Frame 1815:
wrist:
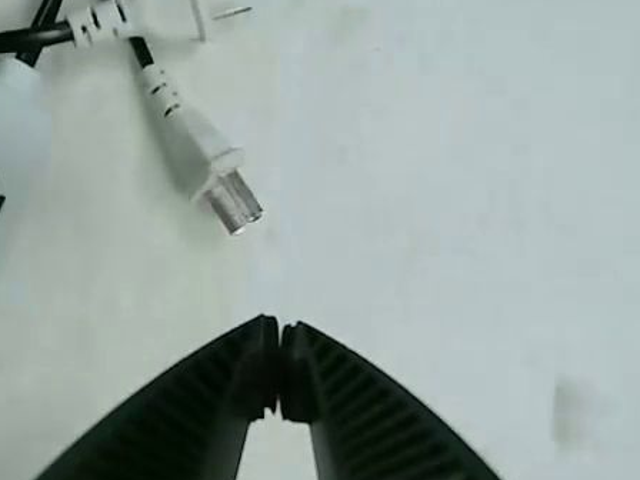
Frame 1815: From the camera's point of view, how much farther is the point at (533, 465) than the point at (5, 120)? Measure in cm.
7.1 cm
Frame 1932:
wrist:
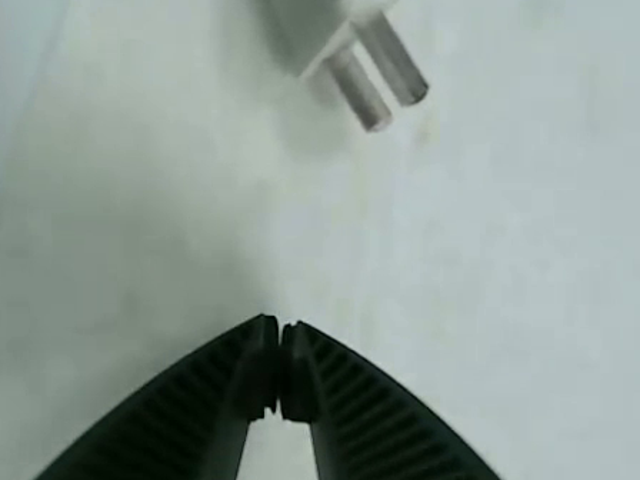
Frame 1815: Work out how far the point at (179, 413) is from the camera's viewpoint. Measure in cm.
10.3 cm
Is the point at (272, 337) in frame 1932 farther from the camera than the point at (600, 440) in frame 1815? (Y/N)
N
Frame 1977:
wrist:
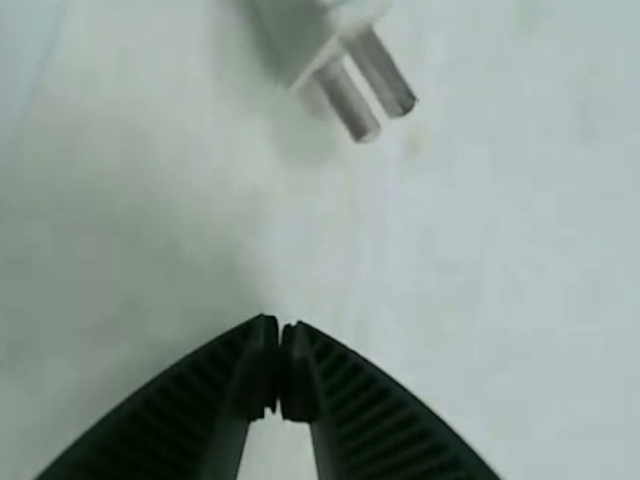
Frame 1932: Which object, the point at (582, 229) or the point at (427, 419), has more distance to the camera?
the point at (582, 229)
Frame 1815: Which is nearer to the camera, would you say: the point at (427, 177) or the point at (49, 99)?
the point at (49, 99)
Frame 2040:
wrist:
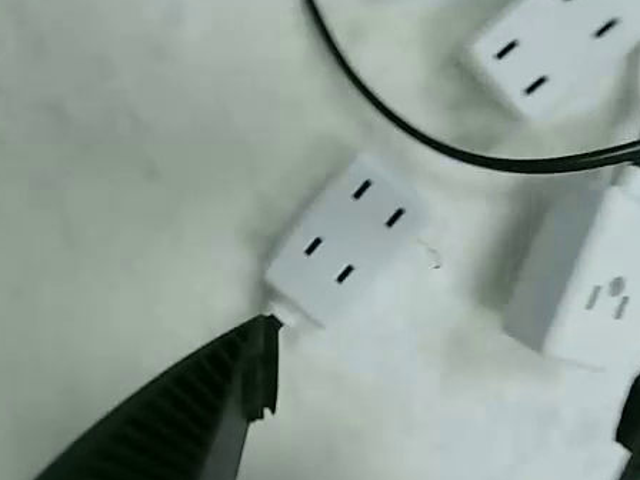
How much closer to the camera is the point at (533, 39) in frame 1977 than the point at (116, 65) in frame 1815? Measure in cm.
5.4 cm
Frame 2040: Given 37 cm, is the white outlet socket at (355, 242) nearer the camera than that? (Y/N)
Y
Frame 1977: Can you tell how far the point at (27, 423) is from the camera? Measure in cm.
12.9 cm
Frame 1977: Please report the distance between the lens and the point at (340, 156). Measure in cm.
13.3 cm
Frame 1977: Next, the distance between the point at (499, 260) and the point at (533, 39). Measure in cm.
4.7 cm
